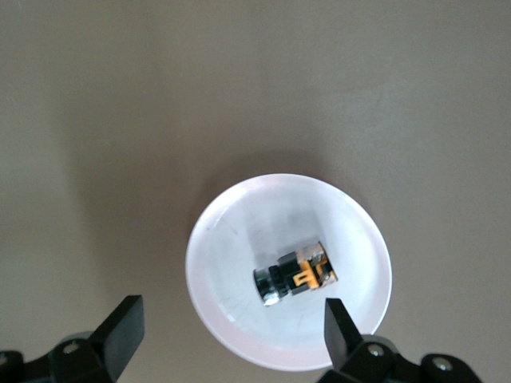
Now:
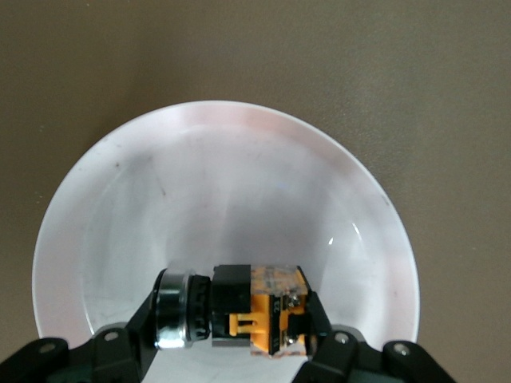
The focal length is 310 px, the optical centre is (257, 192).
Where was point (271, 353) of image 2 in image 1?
[319, 286]
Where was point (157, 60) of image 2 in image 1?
[204, 167]
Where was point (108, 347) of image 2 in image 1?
on the gripper
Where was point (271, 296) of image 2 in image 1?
[308, 260]
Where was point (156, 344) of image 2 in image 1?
[265, 304]
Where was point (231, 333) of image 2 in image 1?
[297, 284]
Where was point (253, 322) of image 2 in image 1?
[305, 276]
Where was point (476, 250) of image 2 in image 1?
[408, 195]
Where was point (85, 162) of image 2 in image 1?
[194, 234]
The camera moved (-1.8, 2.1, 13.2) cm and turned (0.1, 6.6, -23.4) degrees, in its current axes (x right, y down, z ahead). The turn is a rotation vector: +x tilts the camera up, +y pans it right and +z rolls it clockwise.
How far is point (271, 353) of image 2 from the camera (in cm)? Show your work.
In image 1: (319, 286)
Lens distortion: small
Corrected for the turn = (319, 286) rotated by (-0.1, -6.6, 23.4) degrees = (242, 295)
Shift in y = 295 − 353 = -58 px
Pixels from centre = 295 − 192 = 103 px
Depth = (focal length × move down − pixels from centre × move ahead) / shift = (310 × 2.1 − 103 × 13.2) / (-58) = (651 − 1359.6) / (-58) = -708.6 / (-58) = 12.2 cm
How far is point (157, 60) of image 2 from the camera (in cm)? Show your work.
In image 1: (204, 167)
Lens distortion: small
Corrected for the turn = (204, 167) rotated by (-0.1, -6.6, 23.4) degrees = (182, 140)
Shift in y = 140 − 60 = 80 px
Pixels from centre = 140 − 192 = -52 px
Depth = (focal length × move down − pixels from centre × move ahead) / shift = (310 × 2.1 − (-52) × 13.2) / 80 = (651 − (-686.4)) / 80 = 1337.4 / 80 = 16.7 cm
